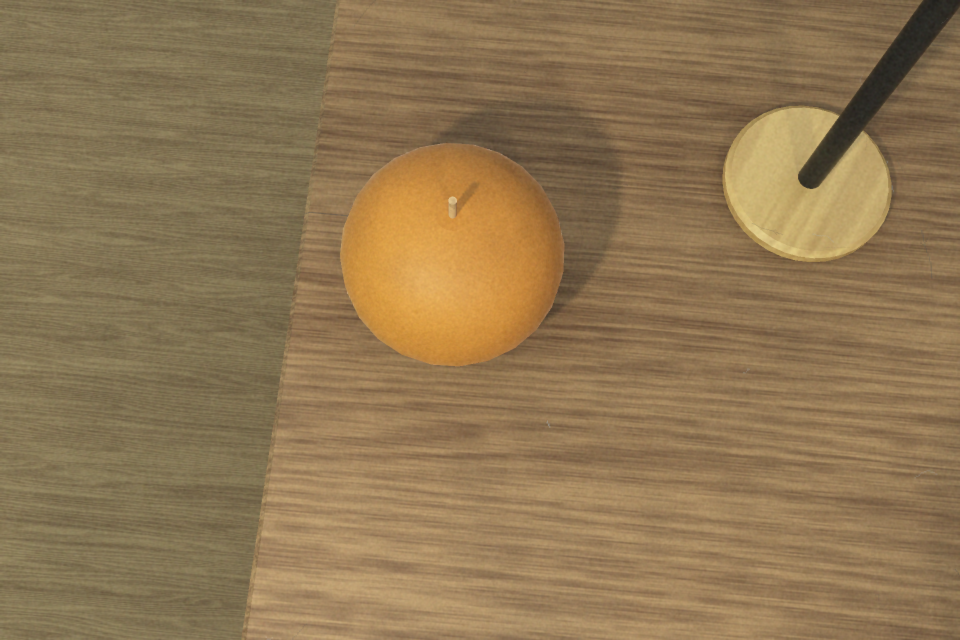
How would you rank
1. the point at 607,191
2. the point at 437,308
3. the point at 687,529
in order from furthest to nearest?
the point at 607,191 > the point at 687,529 > the point at 437,308

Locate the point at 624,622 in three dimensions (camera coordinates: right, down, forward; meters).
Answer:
(0.048, 0.100, 0.345)

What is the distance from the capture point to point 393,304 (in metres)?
0.32

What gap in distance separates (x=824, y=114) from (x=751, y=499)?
0.15 meters

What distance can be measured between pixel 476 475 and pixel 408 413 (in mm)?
32

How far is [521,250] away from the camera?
31.8 cm

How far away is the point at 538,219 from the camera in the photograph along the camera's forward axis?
1.066 ft

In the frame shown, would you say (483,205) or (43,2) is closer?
(483,205)

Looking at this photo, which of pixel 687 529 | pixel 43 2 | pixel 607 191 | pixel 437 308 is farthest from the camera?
pixel 43 2

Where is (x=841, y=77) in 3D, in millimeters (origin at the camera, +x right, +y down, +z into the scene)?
(141, -95, 410)

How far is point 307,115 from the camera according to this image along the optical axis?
1.12 meters

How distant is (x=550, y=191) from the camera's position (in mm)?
392

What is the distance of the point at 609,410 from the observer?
367 millimetres

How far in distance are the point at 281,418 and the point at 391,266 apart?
0.08 metres

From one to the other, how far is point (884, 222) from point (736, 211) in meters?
0.06

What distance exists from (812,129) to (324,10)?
2.856ft

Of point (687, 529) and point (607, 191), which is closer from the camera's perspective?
point (687, 529)

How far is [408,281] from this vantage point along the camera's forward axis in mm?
314

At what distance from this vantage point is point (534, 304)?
1.072ft

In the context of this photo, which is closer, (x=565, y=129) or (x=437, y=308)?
(x=437, y=308)

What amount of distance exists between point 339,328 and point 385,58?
0.11 meters

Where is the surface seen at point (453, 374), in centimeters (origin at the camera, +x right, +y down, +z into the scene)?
(-0.9, 1.9, 36.9)

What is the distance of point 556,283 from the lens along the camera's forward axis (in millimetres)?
336
